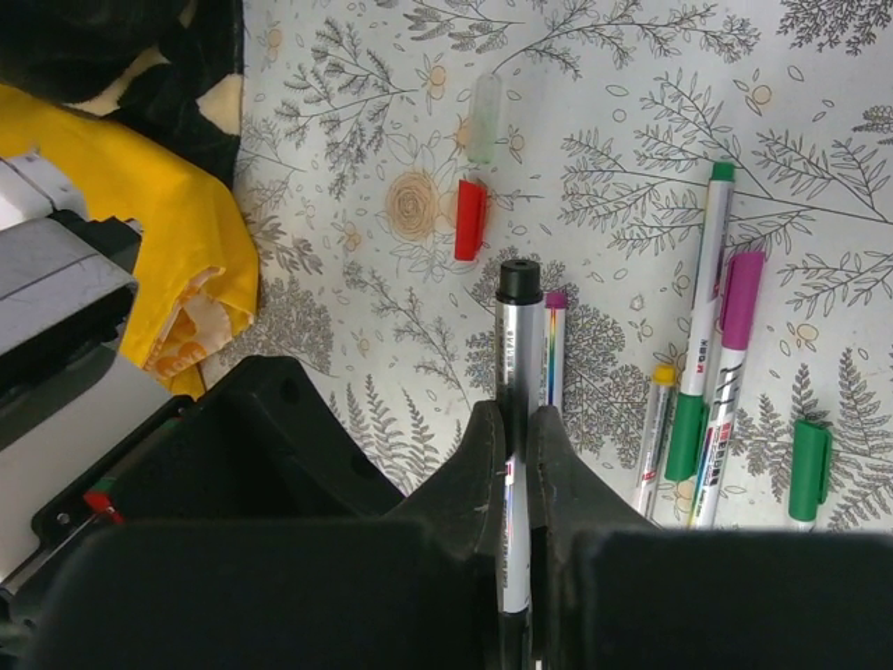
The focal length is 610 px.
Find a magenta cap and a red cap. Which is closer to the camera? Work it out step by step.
Magenta cap: at (747, 264), depth ≈ 24.8 cm
Red cap: at (472, 194), depth ≈ 31.2 cm
Compare the depths: 24.8 < 31.2
Answer: magenta cap
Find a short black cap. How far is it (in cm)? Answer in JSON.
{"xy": [521, 292], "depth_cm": 12.8}
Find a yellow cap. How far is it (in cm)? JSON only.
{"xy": [664, 373], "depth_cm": 27.4}
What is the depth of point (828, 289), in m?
0.243
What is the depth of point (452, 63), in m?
0.319
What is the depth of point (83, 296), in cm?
12.4
